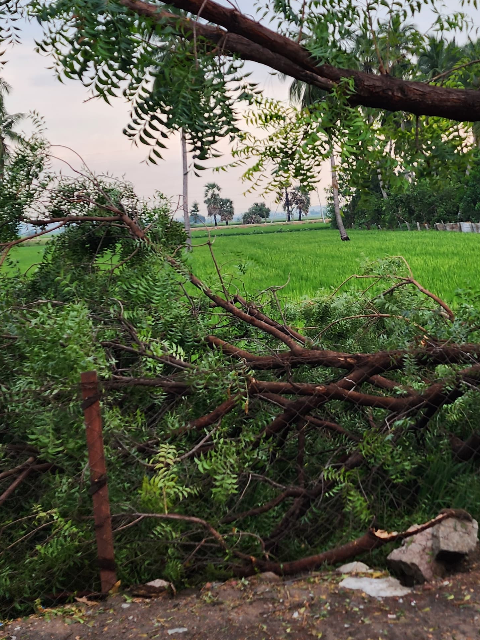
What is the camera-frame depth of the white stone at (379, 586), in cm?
427.7
